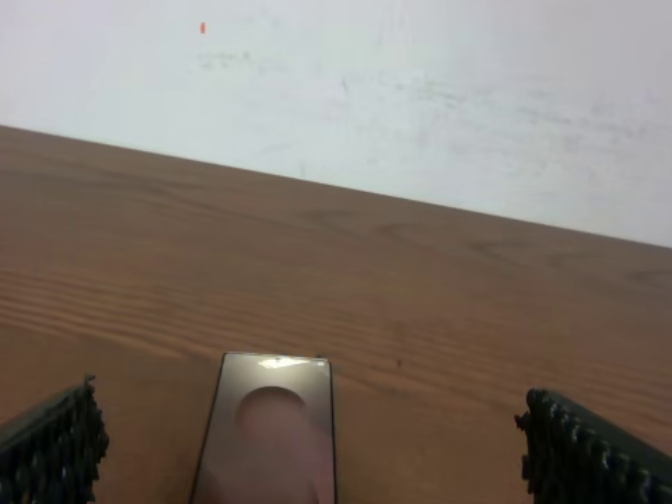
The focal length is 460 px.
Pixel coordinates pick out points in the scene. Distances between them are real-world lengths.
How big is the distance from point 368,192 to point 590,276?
28.8 centimetres

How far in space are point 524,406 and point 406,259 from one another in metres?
0.19

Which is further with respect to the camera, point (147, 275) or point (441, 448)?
point (147, 275)

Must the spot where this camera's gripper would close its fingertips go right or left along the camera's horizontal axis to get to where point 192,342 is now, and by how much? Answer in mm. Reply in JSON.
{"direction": "left", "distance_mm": 101}

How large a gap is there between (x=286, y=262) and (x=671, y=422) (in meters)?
0.34

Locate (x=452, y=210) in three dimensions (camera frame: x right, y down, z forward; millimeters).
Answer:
(158, -56, 620)

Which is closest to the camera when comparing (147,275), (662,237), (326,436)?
(326,436)

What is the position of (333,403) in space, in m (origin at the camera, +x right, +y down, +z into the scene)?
(-0.002, 0.101, 0.303)

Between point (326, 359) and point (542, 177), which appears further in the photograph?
point (542, 177)

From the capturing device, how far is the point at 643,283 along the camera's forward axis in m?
0.54

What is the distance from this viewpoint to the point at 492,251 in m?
0.54

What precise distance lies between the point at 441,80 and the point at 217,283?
364 millimetres

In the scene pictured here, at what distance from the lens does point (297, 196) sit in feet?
1.87

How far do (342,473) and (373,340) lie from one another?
12.0cm

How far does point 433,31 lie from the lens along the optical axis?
0.52 m

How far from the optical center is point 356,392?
316mm

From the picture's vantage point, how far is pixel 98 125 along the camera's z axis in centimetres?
59.6

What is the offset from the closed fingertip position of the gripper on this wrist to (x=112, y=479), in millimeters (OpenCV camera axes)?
(-114, 86, 139)

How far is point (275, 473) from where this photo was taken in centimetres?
25.4

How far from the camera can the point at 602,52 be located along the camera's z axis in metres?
0.53

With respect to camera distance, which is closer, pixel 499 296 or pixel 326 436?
pixel 326 436

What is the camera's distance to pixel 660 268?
587mm

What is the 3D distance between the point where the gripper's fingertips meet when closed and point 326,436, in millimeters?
202

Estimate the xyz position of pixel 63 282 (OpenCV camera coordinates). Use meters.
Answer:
(-0.217, 0.024, 0.355)

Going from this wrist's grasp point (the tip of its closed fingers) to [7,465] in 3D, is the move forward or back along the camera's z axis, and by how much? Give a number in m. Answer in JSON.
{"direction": "back", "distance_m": 0.027}

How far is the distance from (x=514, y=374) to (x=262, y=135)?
16.33 inches

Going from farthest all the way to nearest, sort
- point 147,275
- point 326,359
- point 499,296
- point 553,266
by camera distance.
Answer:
point 553,266
point 499,296
point 147,275
point 326,359
